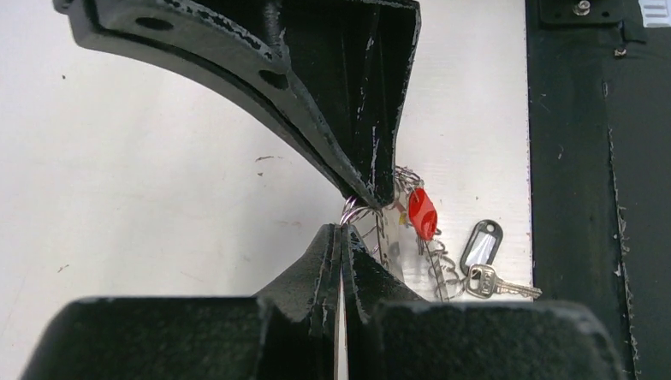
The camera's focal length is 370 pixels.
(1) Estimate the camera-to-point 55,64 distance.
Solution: about 44.7 cm
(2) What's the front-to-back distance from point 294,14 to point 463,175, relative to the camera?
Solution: about 19.6 cm
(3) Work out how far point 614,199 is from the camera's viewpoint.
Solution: about 28.1 cm
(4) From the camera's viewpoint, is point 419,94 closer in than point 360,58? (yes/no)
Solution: no
